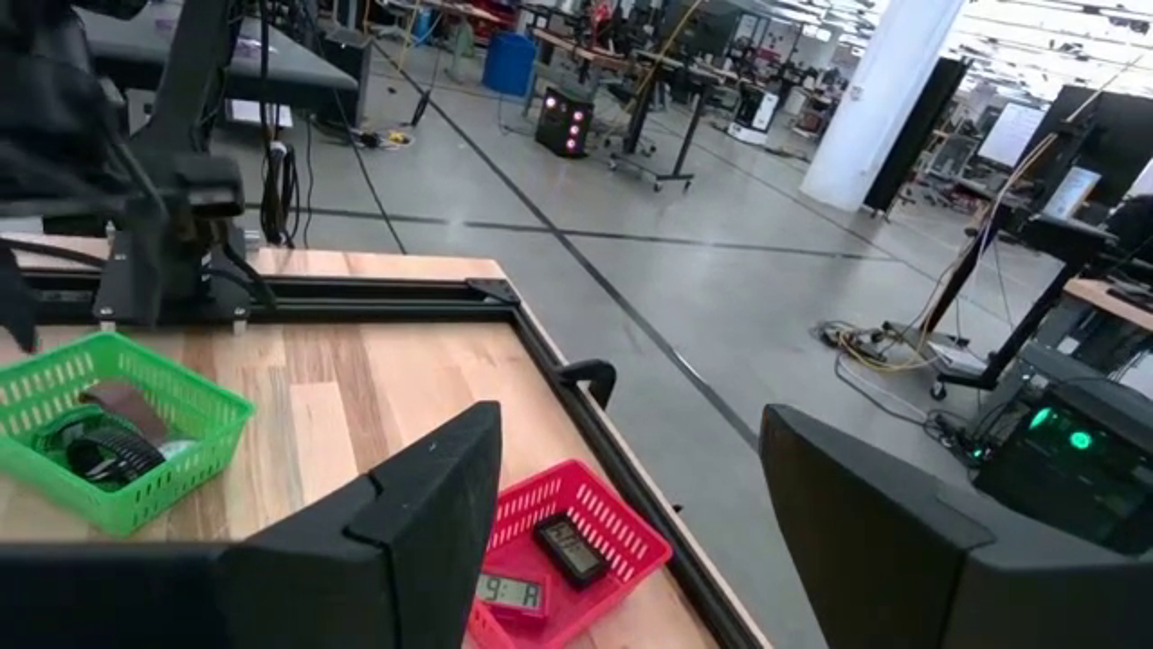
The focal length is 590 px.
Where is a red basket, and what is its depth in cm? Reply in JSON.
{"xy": [566, 489], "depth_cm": 49.4}
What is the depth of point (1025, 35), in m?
4.633
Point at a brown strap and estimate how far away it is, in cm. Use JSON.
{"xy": [114, 395], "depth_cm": 44.8}
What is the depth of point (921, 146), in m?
5.327
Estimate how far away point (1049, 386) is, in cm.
230.6
